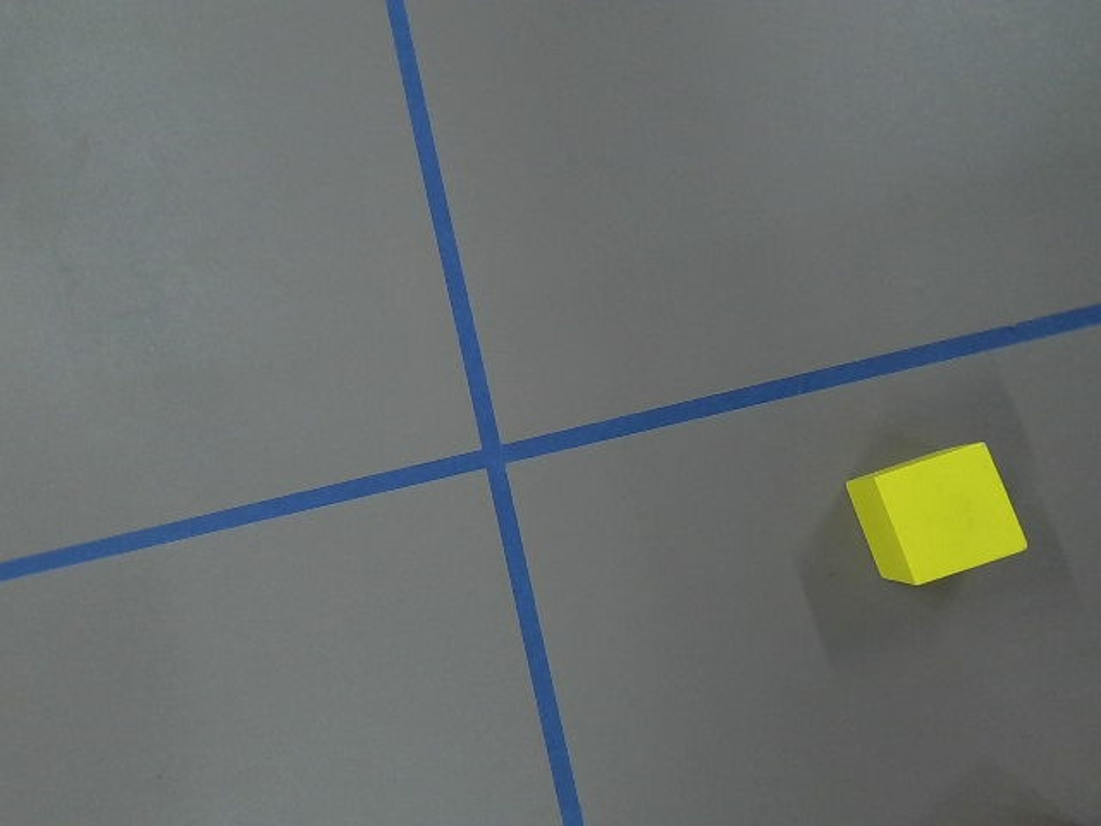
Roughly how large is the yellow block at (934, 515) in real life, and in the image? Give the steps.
Real span ≈ 6.3 cm
Endpoints: (867, 538), (1004, 492)
Span in pixels = √((1004 − 867)² + (538 − 492)²) = 145 px
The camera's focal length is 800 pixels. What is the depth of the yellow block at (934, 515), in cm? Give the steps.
Distance from the camera = focal length × real span / span in pixels = 800 × 6.3 / 145 = 34.8 cm
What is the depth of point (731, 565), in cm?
39.9
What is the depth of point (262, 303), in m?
0.435
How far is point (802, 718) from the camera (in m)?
0.389
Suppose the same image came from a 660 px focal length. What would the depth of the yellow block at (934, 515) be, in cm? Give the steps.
Distance from the camera = focal length × real span / span in pixels = 660 × 6.3 / 145 = 28.7 cm
